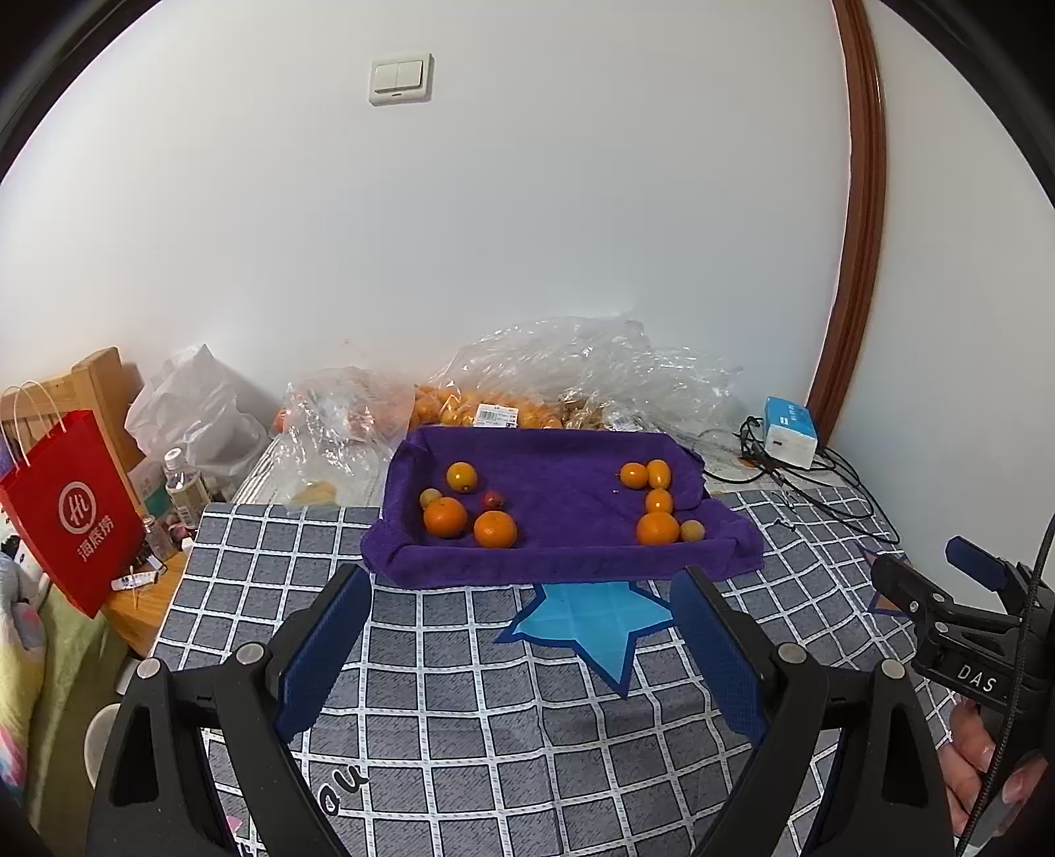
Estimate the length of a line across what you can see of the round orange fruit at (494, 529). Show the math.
Actual span ≈ 3.9 cm
Edge pixels: (473, 529), (516, 529)
Apparent span = 516 - 473 = 43 px
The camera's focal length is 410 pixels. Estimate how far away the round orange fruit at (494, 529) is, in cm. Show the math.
Depth = focal length · actual span / apparent span = 410 · 3.9 / 43 = 37.2 cm
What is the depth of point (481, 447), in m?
0.491
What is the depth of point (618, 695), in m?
0.255
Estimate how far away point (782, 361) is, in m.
0.630
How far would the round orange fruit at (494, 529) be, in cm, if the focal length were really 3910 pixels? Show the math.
Depth = focal length · actual span / apparent span = 3910 · 3.9 / 43 = 354.6 cm
